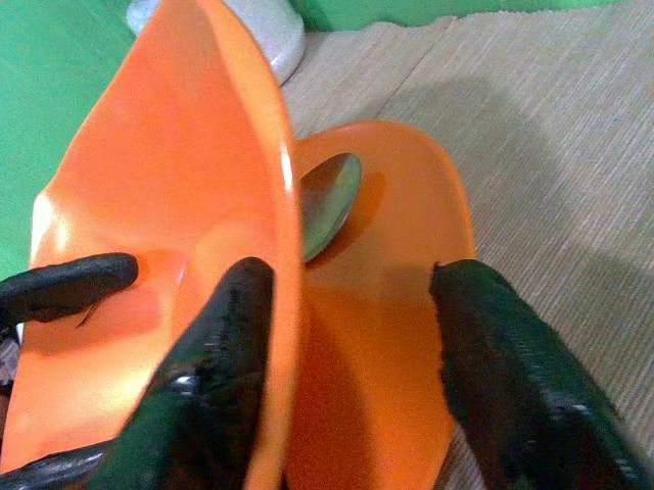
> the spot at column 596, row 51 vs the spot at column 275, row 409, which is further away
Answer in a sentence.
Comparing how far the spot at column 596, row 51 and the spot at column 275, row 409 are from the camera, the farther is the spot at column 596, row 51.
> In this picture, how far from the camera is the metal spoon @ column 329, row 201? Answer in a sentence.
The metal spoon @ column 329, row 201 sits 170 millimeters from the camera.
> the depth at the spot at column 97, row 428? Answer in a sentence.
The distance from the camera to the spot at column 97, row 428 is 197 millimeters.
